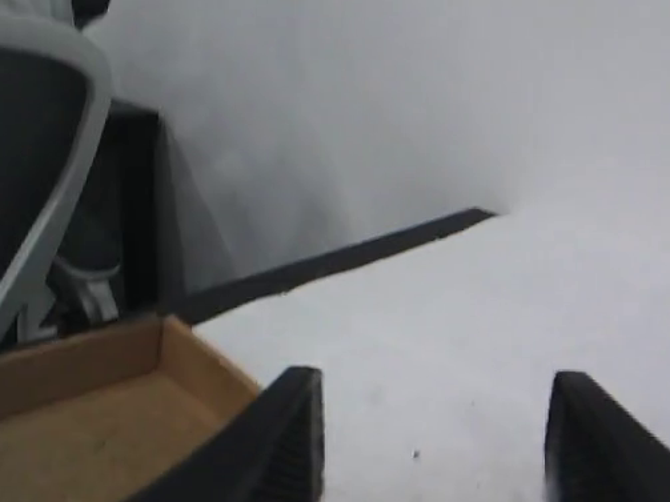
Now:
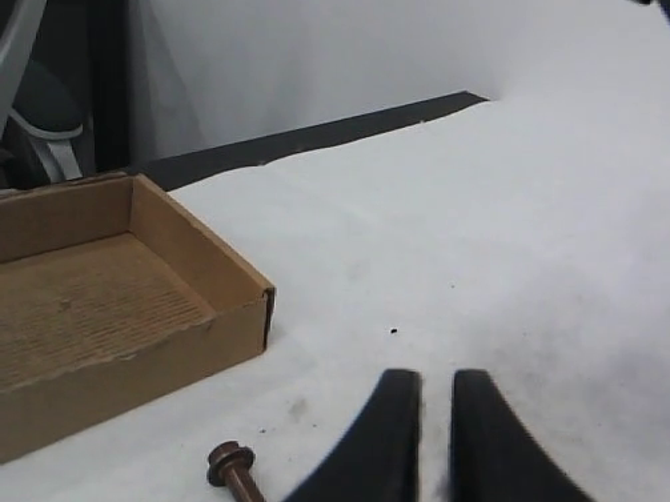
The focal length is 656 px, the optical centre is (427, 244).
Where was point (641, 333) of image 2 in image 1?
hidden
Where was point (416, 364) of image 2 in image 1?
[441, 487]
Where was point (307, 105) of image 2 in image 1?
[325, 229]
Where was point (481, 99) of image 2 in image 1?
[491, 214]
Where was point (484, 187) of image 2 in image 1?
[498, 300]
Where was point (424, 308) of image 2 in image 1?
[445, 428]
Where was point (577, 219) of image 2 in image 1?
[591, 327]
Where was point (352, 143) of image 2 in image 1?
[369, 265]
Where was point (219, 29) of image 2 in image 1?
[242, 164]
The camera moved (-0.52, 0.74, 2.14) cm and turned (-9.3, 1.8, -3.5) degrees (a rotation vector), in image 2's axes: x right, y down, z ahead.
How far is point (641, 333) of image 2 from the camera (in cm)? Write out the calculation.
Match in image 1: hidden, so can't triangulate
Depth ~ 42.9 cm
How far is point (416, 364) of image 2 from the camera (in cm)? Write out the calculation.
Match in image 1: (441, 487)
Lens distortion: small
With the camera's turn undone = (441, 487) rotated by (9.3, -1.8, 3.5) degrees = (409, 372)
Shift in y = 372 - 364 = 8 px, too small to triangulate
Depth ~ 36.8 cm
